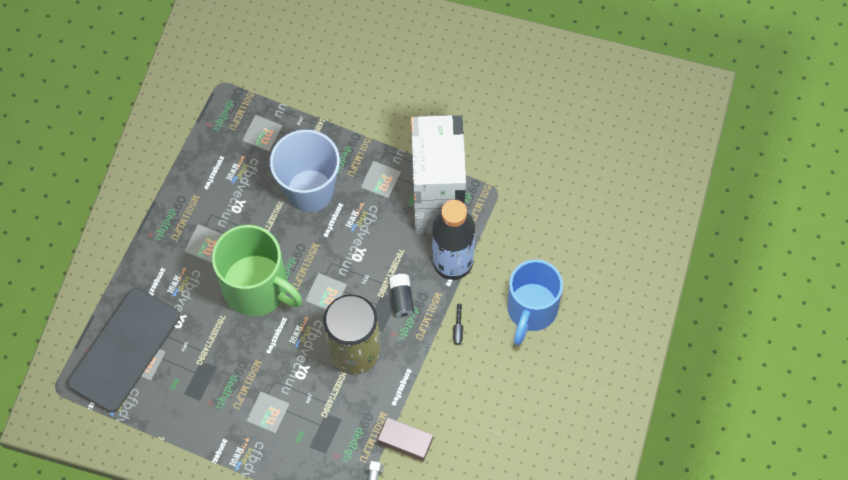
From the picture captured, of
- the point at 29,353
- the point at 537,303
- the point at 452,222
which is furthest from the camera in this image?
the point at 29,353

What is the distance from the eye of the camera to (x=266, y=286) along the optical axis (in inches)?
81.54

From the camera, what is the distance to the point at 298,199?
2.148 meters

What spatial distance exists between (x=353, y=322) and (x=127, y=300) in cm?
32.8

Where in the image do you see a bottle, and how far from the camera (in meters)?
(453, 241), 2.052 meters

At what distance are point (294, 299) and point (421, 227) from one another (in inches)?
7.95

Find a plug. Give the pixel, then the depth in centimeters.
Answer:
[458, 327], 212.7 centimeters

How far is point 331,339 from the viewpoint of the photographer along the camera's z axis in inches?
79.34

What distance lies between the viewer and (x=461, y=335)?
2.125 meters

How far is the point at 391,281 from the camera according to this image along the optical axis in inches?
84.39

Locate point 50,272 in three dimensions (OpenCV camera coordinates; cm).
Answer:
(-66.6, 5.8, 295.8)

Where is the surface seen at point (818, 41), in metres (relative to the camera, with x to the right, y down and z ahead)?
(0.743, -0.374, 3.123)

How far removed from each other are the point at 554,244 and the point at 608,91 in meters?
0.240

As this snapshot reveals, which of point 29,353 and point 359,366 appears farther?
point 29,353

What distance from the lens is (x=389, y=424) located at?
2.071 metres

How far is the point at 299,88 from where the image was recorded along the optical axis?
2275 mm

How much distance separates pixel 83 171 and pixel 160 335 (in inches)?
38.47

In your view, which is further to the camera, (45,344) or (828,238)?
(828,238)

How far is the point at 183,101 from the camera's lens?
226.9 centimetres
